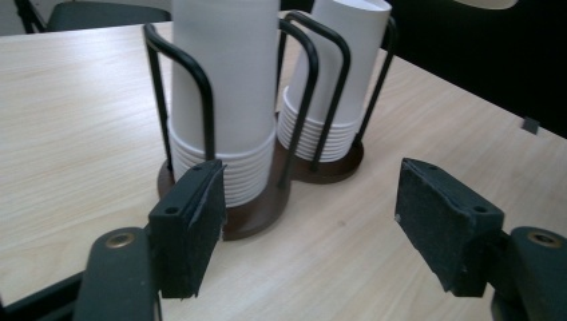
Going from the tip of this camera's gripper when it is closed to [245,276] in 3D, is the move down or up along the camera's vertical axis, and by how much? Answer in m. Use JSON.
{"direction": "down", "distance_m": 0.070}

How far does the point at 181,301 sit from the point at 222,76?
13.6 cm

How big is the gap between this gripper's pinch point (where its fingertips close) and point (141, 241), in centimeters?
6.5

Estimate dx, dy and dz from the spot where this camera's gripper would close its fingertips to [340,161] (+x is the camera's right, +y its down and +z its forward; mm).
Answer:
(44, -7, 163)

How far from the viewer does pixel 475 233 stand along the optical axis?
0.220ft

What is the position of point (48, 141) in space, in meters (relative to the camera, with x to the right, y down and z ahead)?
(-0.206, -0.017, 0.252)

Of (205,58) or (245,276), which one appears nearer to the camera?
(205,58)

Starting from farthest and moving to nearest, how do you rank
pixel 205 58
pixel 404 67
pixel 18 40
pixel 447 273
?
pixel 404 67
pixel 18 40
pixel 205 58
pixel 447 273

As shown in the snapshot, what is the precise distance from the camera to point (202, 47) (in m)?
0.14

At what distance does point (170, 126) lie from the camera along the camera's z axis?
191 millimetres

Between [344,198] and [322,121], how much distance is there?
72mm

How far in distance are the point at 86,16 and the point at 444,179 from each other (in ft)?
4.09

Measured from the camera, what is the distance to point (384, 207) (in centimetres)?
25.9

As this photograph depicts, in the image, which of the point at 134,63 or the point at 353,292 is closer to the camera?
the point at 353,292

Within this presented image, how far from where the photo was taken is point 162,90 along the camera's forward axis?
19.0cm

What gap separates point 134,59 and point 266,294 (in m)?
0.35

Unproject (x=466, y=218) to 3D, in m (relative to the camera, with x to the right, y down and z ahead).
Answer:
(0.043, 0.014, 0.068)

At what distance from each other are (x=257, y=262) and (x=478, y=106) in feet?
1.42

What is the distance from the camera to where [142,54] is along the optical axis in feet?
1.29

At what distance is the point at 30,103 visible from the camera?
0.28 m

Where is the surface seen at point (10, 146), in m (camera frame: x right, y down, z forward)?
(-0.229, -0.012, 0.241)

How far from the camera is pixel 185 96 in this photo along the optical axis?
0.542ft

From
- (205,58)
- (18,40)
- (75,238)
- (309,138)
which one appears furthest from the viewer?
(18,40)

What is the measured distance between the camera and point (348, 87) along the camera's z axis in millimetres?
226

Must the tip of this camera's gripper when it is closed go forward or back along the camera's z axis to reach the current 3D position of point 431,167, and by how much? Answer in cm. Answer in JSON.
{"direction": "back", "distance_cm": 2.0}

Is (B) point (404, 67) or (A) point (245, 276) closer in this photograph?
(A) point (245, 276)

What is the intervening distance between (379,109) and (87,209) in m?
0.34
